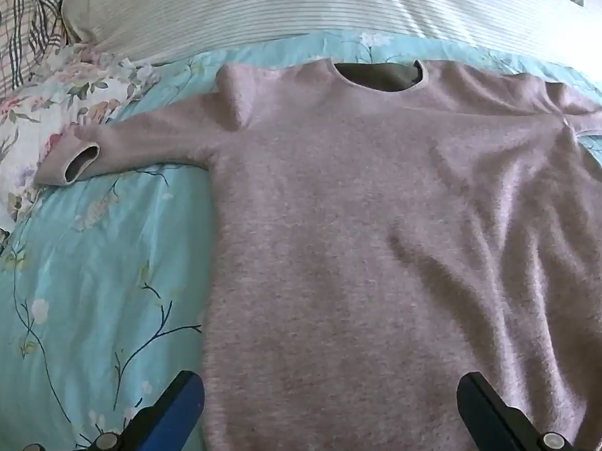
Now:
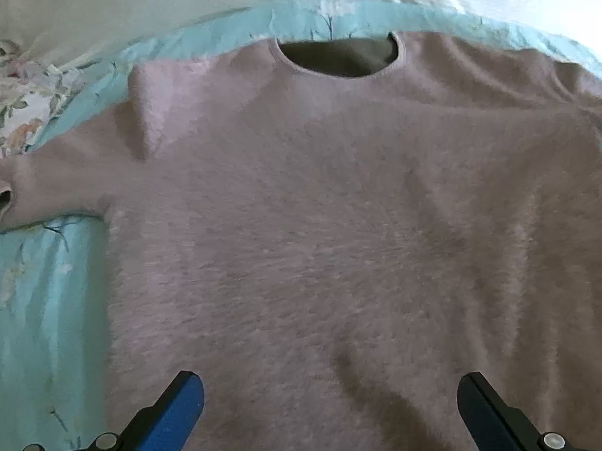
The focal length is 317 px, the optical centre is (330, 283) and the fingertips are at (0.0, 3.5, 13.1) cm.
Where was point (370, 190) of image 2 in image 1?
[405, 156]
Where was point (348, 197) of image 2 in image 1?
[391, 159]
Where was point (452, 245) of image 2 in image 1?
[461, 188]
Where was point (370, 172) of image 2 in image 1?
[404, 146]
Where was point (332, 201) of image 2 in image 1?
[380, 160]
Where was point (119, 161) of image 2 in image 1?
[212, 130]
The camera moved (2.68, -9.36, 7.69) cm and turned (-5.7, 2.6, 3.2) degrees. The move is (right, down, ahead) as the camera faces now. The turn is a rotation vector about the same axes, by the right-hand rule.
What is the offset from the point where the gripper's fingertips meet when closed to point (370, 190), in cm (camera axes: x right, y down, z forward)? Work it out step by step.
Same point in image 1: (405, 156)
Lens distortion: too large to triangulate
Estimated depth ~ 19.0 cm
Right of the camera ~ 2.5 cm
Down from the camera ~ -5.8 cm
Offset = (right, down, depth) - fingertips = (2.5, -5.8, 19.0) - (0.0, 3.5, 13.1) = (2.5, -9.3, 5.9) cm
Would the fingertips close on that exact spot? no
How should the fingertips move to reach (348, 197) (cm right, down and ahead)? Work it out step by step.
Same point in image 1: (391, 159)
Lens distortion: too large to triangulate
Estimated depth ~ 19.0 cm
Right of the camera = (x - centre x) * depth / focal length = (348 - 330) * 19.0 / 317 = 1.1 cm
Down from the camera = (y - centre y) * depth / focal length = (197 - 283) * 19.0 / 317 = -5.2 cm
Offset = (right, down, depth) - fingertips = (1.1, -5.2, 19.0) - (0.0, 3.5, 13.1) = (1.1, -8.7, 5.9) cm
Would the fingertips close on that exact spot? no
